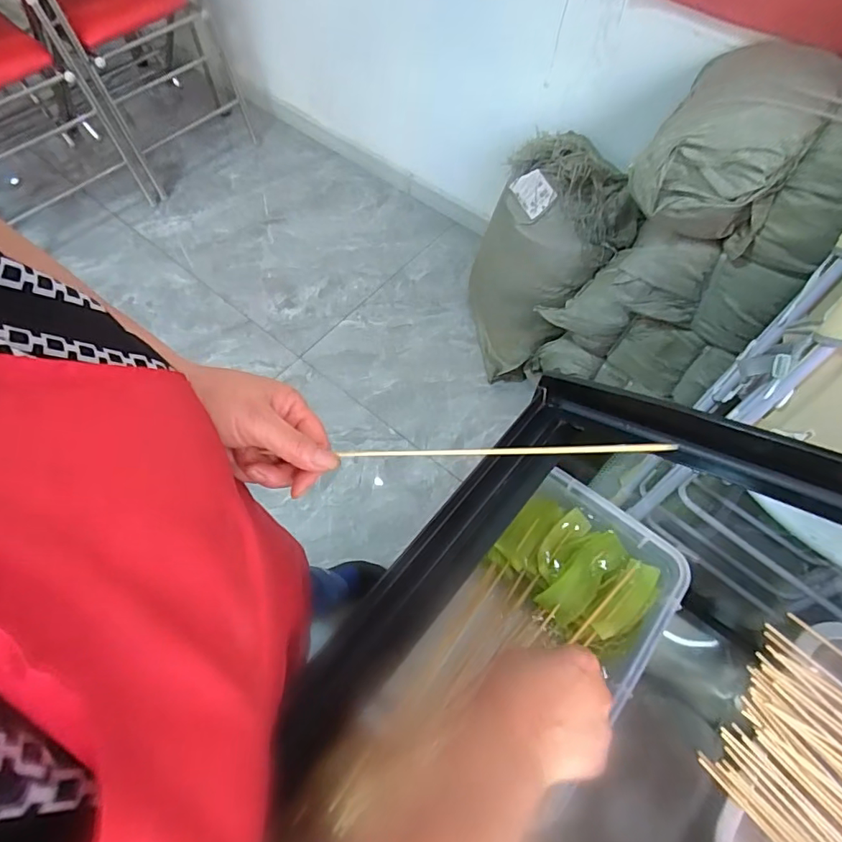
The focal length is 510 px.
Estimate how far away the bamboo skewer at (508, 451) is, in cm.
31.1
